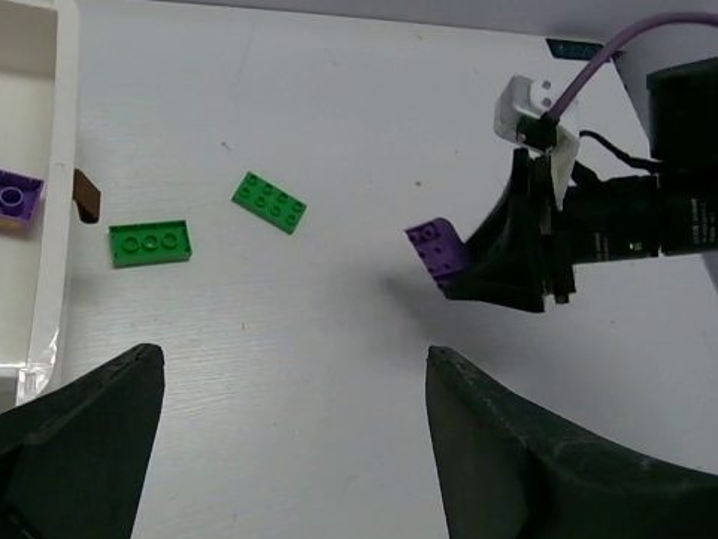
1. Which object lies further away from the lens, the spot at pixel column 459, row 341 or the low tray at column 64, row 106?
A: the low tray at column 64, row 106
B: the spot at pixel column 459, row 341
B
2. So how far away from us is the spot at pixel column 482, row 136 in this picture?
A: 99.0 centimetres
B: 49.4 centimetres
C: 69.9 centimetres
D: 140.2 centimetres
C
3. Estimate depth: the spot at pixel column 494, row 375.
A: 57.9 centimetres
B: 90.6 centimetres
A
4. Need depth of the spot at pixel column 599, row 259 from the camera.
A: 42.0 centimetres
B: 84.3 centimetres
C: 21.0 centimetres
A
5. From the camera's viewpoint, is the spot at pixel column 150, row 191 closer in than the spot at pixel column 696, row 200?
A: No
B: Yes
A
